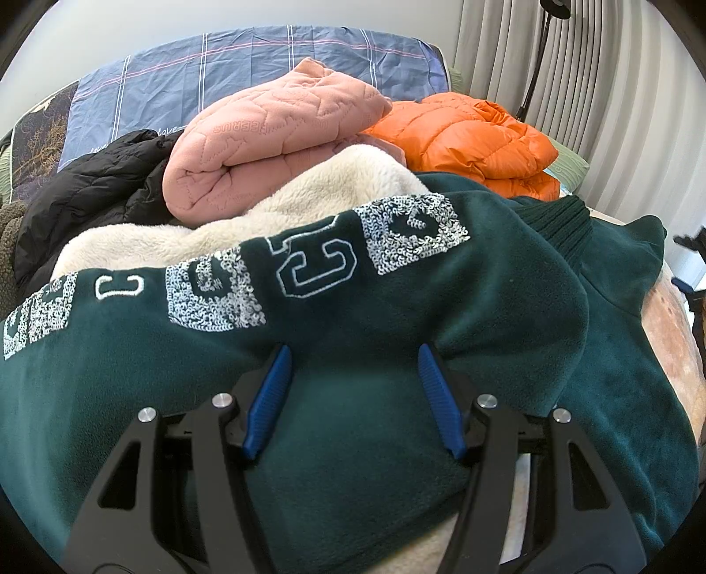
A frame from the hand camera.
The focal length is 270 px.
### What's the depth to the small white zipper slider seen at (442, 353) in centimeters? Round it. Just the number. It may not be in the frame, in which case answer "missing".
missing

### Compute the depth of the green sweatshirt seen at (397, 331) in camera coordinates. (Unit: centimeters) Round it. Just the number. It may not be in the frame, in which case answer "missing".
11

